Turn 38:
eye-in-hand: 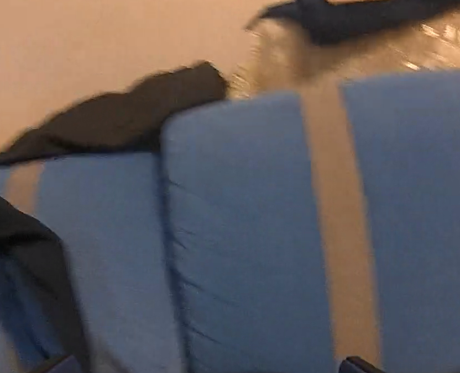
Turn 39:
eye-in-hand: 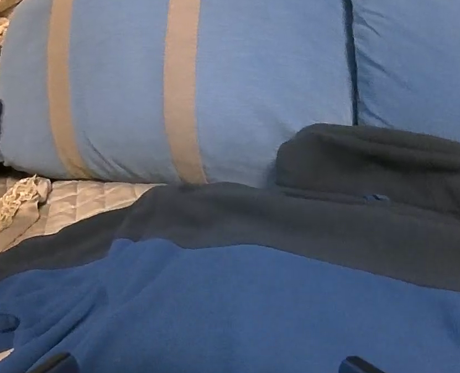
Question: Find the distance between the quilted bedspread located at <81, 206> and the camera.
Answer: 57.4 centimeters

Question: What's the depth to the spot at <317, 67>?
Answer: 42.8 centimeters

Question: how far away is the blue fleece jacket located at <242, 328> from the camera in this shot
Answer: 27.1 centimeters

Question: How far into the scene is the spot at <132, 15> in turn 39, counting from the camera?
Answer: 50.7 centimeters

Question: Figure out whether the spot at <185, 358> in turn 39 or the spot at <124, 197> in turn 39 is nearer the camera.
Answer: the spot at <185, 358> in turn 39

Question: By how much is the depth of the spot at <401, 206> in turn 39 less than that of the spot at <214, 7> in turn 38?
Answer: 43.7 centimeters

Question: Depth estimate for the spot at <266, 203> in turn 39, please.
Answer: 38.0 centimeters

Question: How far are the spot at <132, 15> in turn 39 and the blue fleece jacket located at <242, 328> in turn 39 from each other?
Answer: 42.8 centimeters

